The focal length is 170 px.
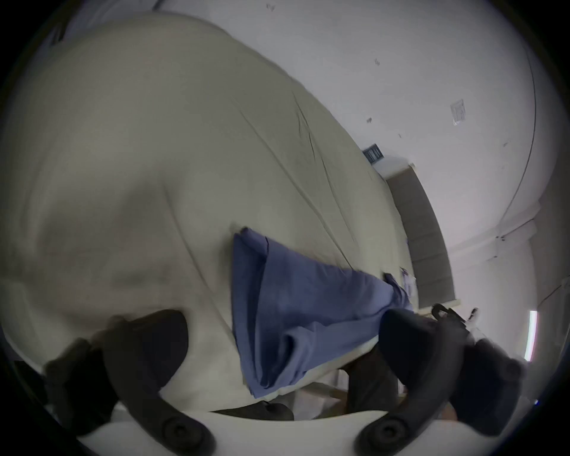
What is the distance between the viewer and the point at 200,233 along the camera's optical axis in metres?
0.129

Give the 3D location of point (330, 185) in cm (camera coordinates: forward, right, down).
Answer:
(35.1, 9.8, -9.3)

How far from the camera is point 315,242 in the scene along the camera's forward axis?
0.783 feet

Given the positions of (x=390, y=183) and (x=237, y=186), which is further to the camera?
(x=390, y=183)

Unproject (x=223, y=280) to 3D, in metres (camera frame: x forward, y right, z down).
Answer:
(0.129, -0.051, 0.043)

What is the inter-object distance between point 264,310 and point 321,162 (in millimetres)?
332

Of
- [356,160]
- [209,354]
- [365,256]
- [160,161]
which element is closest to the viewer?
[209,354]

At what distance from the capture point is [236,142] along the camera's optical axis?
7.60 inches

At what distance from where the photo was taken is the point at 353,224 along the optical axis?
37.3 cm

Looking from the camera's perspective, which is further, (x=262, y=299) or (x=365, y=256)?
(x=365, y=256)

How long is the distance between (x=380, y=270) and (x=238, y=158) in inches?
18.39

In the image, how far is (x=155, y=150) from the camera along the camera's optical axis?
0.115 metres

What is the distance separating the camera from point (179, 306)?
0.097m

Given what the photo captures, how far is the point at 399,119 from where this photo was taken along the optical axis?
868 mm

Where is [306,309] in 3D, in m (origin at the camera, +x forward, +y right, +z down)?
(0.176, 0.024, 0.091)

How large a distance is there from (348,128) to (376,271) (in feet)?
3.466

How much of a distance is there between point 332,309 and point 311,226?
122 millimetres

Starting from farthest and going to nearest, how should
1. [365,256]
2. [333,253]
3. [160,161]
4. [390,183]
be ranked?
1. [390,183]
2. [365,256]
3. [333,253]
4. [160,161]

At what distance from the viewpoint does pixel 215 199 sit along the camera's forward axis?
14.9cm

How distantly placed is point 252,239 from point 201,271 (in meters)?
0.054

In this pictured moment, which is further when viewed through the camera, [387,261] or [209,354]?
[387,261]

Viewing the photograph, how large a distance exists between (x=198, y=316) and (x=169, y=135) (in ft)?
0.564

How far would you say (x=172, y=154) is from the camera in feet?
0.418
